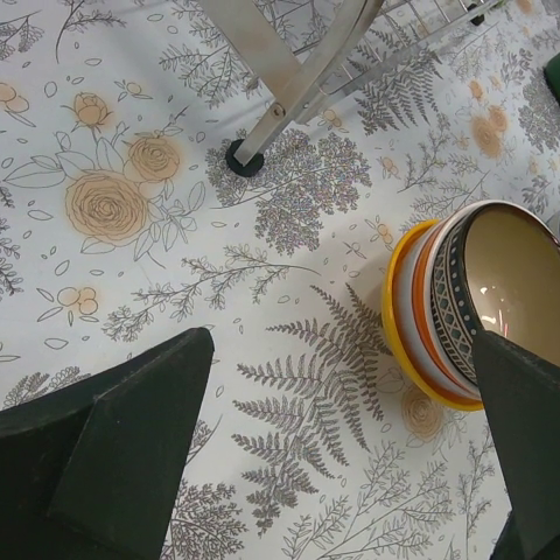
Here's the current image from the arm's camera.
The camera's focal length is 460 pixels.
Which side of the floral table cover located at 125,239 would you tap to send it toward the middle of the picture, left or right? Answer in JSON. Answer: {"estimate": "left"}
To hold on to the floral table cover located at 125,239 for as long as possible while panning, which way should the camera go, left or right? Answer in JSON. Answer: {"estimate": "left"}
